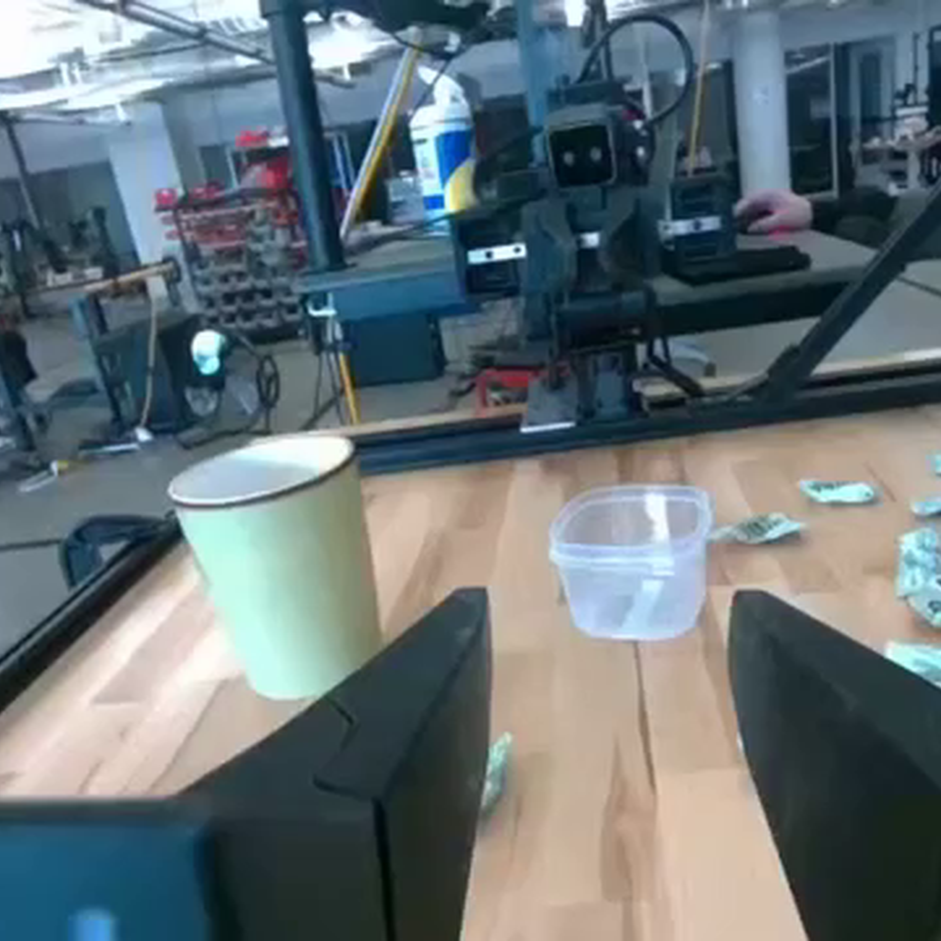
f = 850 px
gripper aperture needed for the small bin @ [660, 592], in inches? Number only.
2.9

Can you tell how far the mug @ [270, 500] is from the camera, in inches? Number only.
15.4

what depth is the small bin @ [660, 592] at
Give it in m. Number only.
0.424

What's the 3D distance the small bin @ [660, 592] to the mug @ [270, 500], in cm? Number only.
19.3

